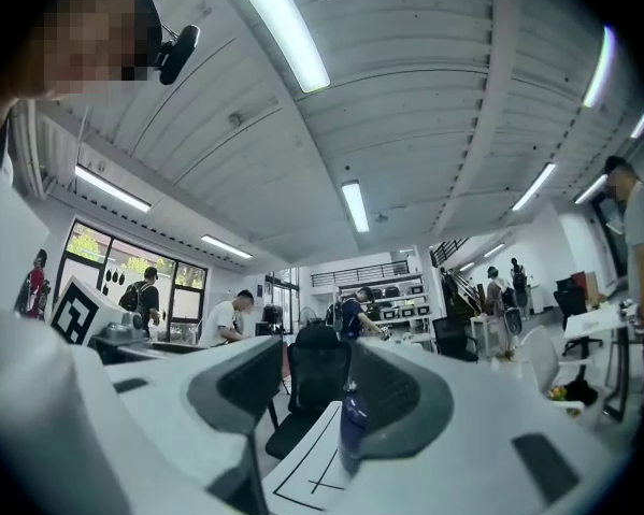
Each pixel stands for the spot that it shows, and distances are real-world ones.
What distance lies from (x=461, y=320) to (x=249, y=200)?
11.752 feet

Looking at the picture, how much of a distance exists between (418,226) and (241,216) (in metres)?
3.47

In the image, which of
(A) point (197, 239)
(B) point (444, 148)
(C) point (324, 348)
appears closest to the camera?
(C) point (324, 348)

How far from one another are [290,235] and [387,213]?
1.87 metres

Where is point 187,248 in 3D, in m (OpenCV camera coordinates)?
(-3.151, -0.211, 3.162)

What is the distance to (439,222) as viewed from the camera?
2887 mm

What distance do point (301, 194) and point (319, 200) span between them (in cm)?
29.3

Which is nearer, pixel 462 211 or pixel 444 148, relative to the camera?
pixel 444 148

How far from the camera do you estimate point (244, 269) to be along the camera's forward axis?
183.20 inches

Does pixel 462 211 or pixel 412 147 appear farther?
pixel 462 211

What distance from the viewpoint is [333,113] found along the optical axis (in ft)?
3.88

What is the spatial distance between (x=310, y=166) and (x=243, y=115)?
0.88 meters

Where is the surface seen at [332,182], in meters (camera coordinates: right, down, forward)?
(0.131, -0.909, 1.857)

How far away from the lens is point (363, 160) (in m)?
1.70

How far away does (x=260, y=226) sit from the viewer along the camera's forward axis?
277.3 cm

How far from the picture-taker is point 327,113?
1.18 metres

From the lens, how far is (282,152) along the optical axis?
59.30 inches

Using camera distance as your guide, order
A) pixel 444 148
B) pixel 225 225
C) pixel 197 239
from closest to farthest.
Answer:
pixel 444 148
pixel 225 225
pixel 197 239

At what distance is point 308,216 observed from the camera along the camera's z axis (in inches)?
103.68

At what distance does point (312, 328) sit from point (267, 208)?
188.8cm

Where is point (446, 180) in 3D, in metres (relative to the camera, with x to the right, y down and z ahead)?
(1.822, -1.133, 1.914)

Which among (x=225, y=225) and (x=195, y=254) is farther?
(x=195, y=254)

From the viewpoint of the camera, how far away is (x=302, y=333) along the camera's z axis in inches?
46.34
